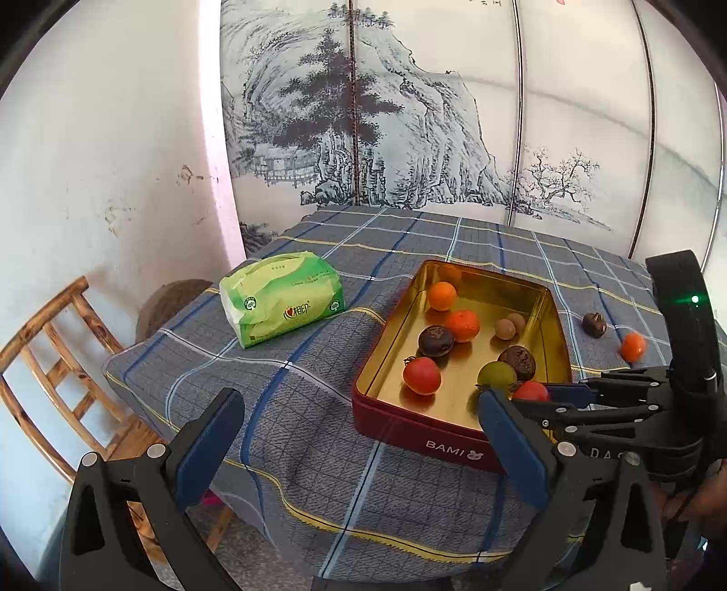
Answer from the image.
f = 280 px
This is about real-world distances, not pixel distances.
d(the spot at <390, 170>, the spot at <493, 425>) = 32.9 inches
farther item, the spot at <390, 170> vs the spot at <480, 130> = the spot at <390, 170>
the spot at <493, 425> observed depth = 3.6 inches
